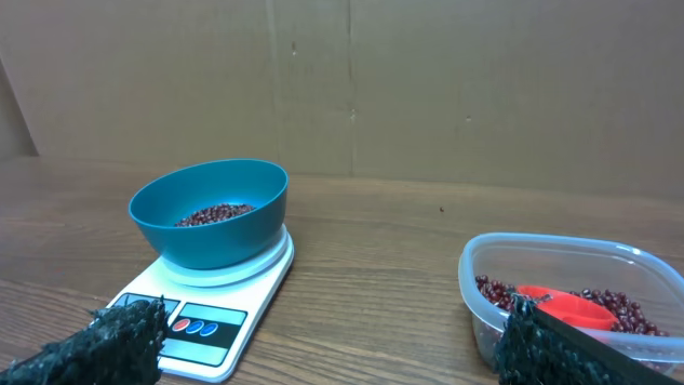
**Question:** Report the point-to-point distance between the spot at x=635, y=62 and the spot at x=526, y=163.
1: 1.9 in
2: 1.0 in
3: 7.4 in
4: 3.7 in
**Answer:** 3

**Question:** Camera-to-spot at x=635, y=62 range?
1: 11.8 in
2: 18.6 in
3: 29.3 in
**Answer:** 2

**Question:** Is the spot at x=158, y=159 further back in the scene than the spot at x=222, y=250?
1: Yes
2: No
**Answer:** 1

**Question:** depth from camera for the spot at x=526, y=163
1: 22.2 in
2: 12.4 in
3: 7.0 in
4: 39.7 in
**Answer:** 1

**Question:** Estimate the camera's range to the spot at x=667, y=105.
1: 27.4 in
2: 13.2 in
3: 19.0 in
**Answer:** 3

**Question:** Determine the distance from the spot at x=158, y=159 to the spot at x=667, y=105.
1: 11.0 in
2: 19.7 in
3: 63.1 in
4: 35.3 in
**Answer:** 4

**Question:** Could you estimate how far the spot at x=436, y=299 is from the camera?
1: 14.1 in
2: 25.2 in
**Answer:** 1

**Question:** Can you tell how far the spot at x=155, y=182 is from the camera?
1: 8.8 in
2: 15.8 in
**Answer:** 2

